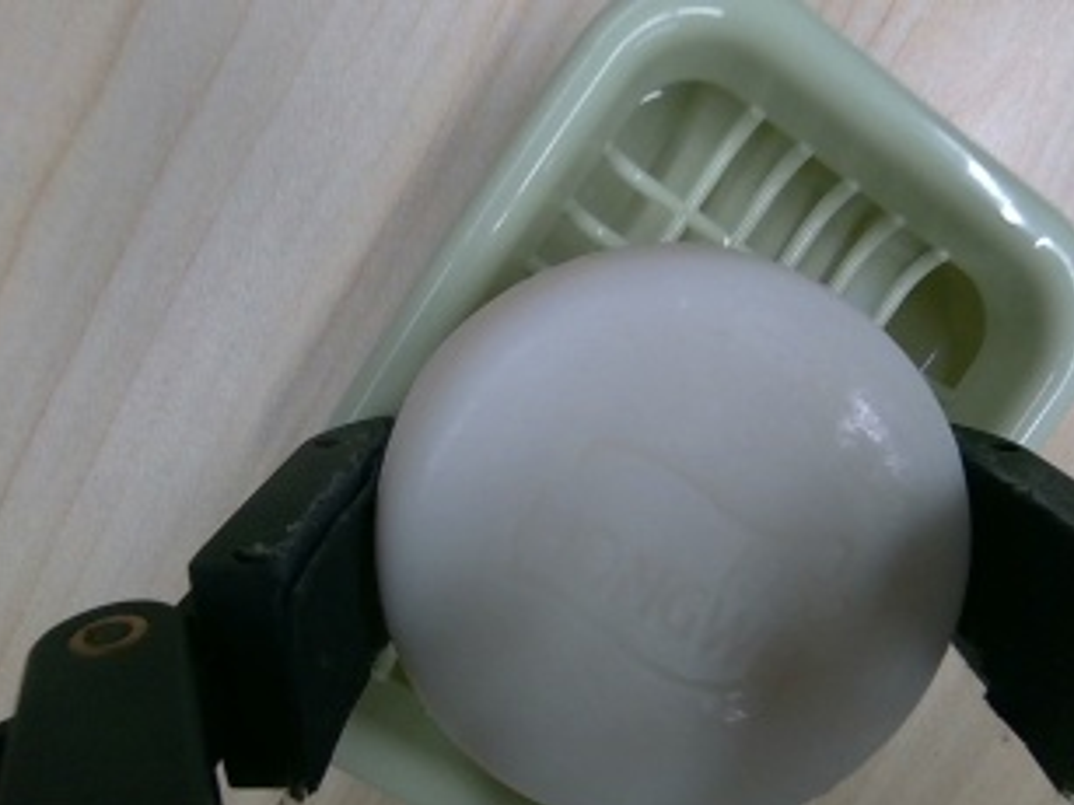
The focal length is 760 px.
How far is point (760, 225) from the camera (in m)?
0.119
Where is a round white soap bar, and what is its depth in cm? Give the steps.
Position in the image: (673, 516)
Edge pixels: (379, 539), (967, 539)
Size in the image = 967 − 379 = 588 px
Physical size ≈ 6.1 cm
Distance = focal length × physical size / size in the image = 760 × 6.1 / 588 = 7.9 cm
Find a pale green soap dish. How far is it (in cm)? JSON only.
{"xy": [725, 131], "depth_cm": 11.4}
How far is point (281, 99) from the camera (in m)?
0.123
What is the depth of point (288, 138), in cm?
12.4
